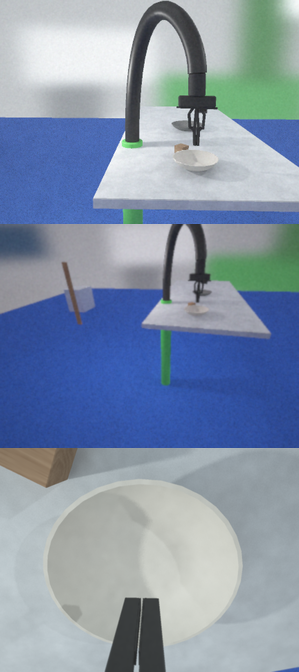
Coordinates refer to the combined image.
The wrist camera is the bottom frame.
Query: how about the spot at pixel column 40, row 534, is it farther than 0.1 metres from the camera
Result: yes
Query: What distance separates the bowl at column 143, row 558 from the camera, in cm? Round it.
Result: Somewhere near 19 centimetres.
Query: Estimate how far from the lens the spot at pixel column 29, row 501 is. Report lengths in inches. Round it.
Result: Somewhere near 7 inches.
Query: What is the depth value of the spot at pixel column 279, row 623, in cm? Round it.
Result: Depth: 23 centimetres.
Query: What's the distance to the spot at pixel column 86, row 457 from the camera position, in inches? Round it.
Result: 6 inches.
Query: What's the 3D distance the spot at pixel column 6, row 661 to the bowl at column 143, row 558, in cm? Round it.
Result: About 23 centimetres apart.
